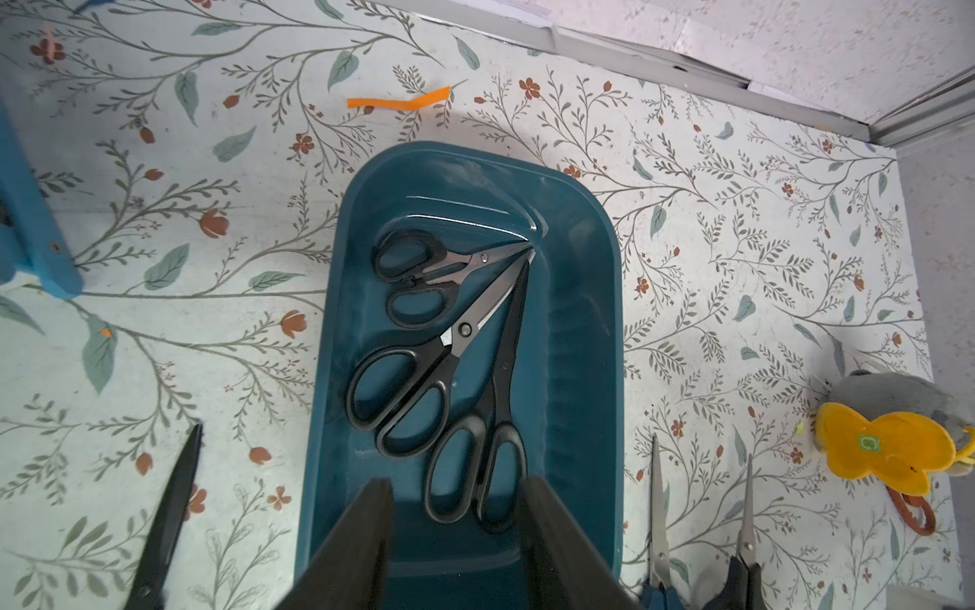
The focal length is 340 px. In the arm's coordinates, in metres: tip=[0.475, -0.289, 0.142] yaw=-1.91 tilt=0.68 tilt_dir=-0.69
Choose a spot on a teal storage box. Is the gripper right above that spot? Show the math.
Teal storage box: at (580, 343)
Going straight down, the gripper lands at: (411, 417)
Gap right in the image ≈ 0.110 m
Gap up in the image ≈ 0.046 m
Image right, in the arm's axes = (cos(yaw), sin(yaw)) = (cos(-1.91), sin(-1.91)) = (-0.333, -0.943)
Image up, in the arm's axes = (-sin(yaw), cos(yaw)) = (0.943, -0.333)
Move = gap right · image right + gap up · image up = 0.110 · (-0.333, -0.943) + 0.046 · (0.943, -0.333) = (0.007, -0.119) m
New position = tip + move = (0.475, -0.289) + (0.007, -0.119) = (0.482, -0.408) m
Length of the move = √(0.007² + (-0.119)²) = 0.119 m
Lined up (within 0.02 m)? 0.119 ≥ 0.02, so no
